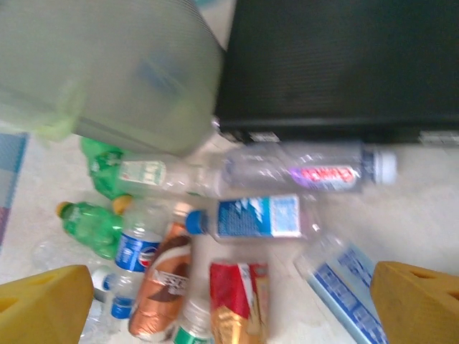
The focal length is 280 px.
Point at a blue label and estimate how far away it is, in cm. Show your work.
Position in the image: (134, 254)
Edges: (132, 270), (140, 240)
Size in the image = sqrt((140 - 132)^2 + (270 - 240)^2) = 31 px
True size ≈ 4.0 cm
Depth = focal length * true size / size in the image = 280 * 4.0 / 31 = 36.1 cm
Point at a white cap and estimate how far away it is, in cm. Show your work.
Position in the image: (384, 158)
Edges: (385, 150), (385, 183)
Size in the image = 183 - 150 = 33 px
True size ≈ 3.1 cm
Depth = focal length * true size / size in the image = 280 * 3.1 / 33 = 26.3 cm
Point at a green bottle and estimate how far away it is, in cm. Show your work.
Position in the image: (93, 225)
Edges: (80, 242), (99, 206)
Size in the image = sqrt((99 - 80)^2 + (242 - 206)^2) = 41 px
True size ≈ 5.8 cm
Depth = focal length * true size / size in the image = 280 * 5.8 / 41 = 39.6 cm
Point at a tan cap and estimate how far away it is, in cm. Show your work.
Position in the image: (122, 202)
Edges: (114, 211), (127, 194)
Size in the image = sqrt((127 - 114)^2 + (211 - 194)^2) = 21 px
True size ≈ 3.1 cm
Depth = focal length * true size / size in the image = 280 * 3.1 / 21 = 41.3 cm
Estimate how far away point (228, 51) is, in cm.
35.3
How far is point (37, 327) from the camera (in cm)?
6.9
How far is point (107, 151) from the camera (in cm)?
43.6
